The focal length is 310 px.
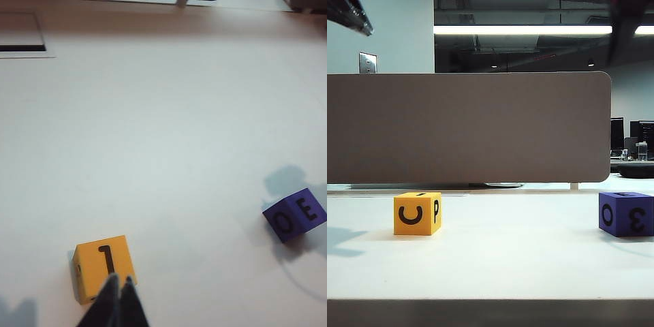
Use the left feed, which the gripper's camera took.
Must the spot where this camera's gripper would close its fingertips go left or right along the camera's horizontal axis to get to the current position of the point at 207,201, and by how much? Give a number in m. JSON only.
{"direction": "right", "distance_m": 0.078}

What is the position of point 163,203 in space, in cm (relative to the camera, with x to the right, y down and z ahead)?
(0.0, 5.5, 42.5)

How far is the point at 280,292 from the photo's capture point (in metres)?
0.412

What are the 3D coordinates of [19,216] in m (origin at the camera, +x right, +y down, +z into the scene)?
(-0.167, 0.061, 0.353)

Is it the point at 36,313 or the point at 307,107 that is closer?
the point at 36,313

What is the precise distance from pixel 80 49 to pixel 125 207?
301mm

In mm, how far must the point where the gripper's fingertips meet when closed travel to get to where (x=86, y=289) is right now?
220

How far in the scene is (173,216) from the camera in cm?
41.9

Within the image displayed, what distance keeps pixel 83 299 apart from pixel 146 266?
8.7cm

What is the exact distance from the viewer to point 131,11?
64.0 centimetres

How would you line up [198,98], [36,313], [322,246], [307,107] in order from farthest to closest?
[307,107] → [198,98] → [322,246] → [36,313]

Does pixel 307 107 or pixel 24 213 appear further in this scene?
pixel 307 107

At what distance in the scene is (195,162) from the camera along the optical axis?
48.2cm

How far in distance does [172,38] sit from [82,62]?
8.43 inches

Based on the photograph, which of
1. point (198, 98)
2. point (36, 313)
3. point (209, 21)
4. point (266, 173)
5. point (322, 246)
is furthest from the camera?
point (209, 21)

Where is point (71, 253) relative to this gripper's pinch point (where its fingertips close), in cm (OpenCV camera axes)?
(-9.2, 6.5, 25.6)

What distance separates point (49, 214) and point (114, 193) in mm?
85

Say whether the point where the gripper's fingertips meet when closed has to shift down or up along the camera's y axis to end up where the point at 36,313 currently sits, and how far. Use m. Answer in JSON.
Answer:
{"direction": "down", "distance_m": 0.113}

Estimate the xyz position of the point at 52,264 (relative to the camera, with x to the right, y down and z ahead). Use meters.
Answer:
(-0.123, 0.112, 0.338)

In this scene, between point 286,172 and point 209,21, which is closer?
point 286,172

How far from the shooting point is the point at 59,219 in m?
0.366

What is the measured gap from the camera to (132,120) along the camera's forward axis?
1.595ft

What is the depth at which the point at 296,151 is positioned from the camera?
0.571 m

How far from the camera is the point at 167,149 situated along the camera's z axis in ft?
1.569

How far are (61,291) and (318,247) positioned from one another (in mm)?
368

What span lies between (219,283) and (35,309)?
216mm

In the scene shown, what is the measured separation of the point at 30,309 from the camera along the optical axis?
309 millimetres
